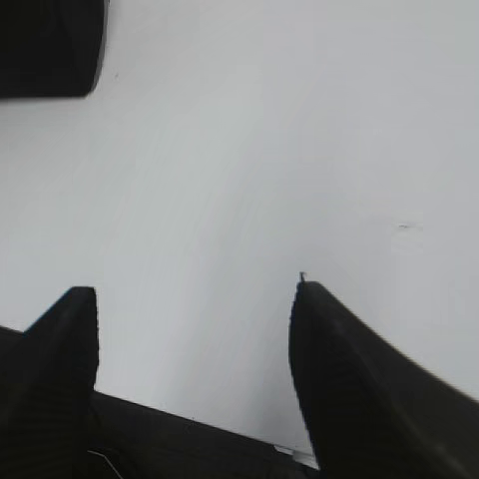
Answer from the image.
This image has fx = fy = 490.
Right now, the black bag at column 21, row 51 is 35 cm from the gripper tips.
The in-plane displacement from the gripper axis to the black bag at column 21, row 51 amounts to 13 cm to the left and 3 cm up.
